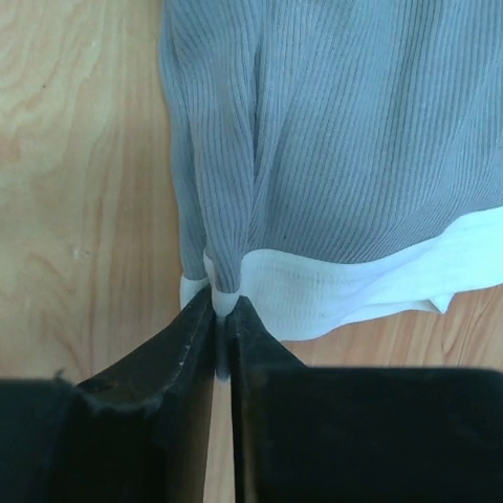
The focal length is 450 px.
finger-to-cloth @ (344,99) gap: 0.074 metres.
